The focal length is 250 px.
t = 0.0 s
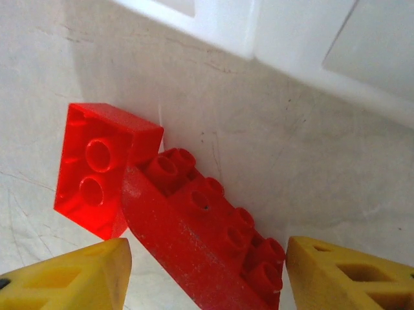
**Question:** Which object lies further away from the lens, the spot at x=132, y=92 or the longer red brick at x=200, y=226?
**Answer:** spot at x=132, y=92

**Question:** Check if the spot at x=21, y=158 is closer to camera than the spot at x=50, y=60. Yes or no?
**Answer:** no

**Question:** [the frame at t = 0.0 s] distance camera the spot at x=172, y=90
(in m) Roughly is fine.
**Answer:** 0.10

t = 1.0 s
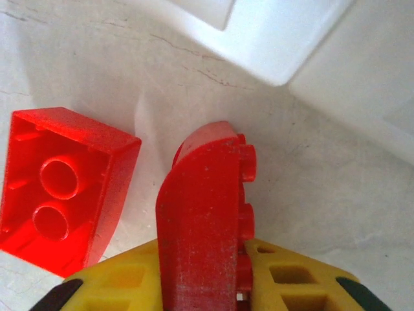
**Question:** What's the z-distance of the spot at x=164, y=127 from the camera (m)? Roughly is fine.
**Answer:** 0.09

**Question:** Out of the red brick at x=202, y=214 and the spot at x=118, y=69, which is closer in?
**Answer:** red brick at x=202, y=214

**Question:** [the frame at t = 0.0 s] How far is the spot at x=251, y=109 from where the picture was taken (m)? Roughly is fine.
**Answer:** 0.09

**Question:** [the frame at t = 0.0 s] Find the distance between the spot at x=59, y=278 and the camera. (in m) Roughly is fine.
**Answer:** 0.07

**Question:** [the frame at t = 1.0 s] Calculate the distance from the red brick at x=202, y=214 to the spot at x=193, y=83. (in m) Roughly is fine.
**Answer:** 0.04

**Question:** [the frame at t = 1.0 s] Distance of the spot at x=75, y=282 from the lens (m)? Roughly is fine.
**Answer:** 0.06

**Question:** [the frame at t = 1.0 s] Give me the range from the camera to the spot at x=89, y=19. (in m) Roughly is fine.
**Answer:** 0.08

